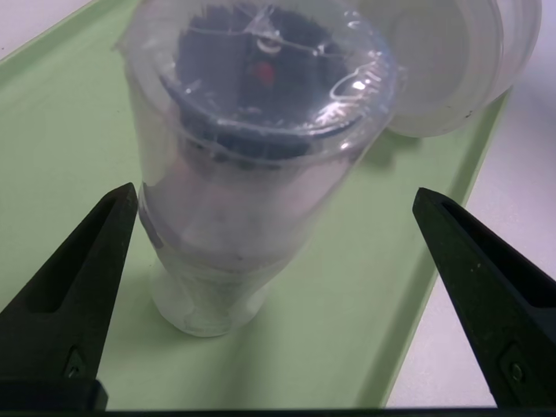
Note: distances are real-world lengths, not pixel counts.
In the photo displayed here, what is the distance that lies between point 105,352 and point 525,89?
351mm

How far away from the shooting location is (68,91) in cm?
21.8

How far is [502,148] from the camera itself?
277 millimetres

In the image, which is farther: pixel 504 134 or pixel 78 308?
pixel 504 134

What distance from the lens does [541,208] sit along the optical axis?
259 millimetres

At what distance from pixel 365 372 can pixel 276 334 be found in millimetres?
47

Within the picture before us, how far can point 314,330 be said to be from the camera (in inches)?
7.42

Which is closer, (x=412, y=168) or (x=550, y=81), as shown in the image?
(x=412, y=168)

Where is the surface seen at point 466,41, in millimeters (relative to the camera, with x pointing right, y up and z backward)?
(91, 81, -188)

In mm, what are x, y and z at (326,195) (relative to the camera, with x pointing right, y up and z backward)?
(27, 7, -215)

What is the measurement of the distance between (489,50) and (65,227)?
22.4 centimetres

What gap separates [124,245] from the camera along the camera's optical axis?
107 mm

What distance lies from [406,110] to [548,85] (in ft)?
0.571

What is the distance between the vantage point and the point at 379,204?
0.759 ft

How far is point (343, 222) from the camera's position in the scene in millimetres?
220

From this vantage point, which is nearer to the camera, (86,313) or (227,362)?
(86,313)

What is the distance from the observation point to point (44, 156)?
0.196 m

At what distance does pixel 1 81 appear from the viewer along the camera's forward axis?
0.207m

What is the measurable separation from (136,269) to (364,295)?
0.120 metres

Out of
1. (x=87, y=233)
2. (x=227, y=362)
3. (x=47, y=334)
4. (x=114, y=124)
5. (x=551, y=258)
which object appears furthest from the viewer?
(x=551, y=258)

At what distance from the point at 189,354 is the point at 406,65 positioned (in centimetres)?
19.4

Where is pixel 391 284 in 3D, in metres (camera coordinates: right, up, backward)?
(0.061, -0.042, -0.209)

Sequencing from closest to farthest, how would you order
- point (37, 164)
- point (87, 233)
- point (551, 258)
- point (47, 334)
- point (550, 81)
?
point (47, 334), point (87, 233), point (37, 164), point (551, 258), point (550, 81)
